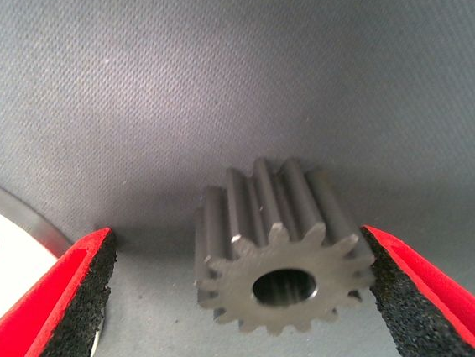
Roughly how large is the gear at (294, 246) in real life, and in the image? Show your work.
Physical size ≈ 4.1 cm
Endpoints: (195, 246), (367, 246)
Size in pixels = 367 - 195 = 172 px
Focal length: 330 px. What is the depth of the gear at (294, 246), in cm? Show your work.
Depth = focal length · physical size / size in pixels = 330 · 4.1 / 172 = 7.9 cm
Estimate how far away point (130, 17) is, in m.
0.067
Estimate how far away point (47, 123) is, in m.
0.078
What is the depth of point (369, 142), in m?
0.084
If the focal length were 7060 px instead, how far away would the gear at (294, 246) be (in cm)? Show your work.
Depth = focal length · physical size / size in pixels = 7060 · 4.1 / 172 = 168.3 cm
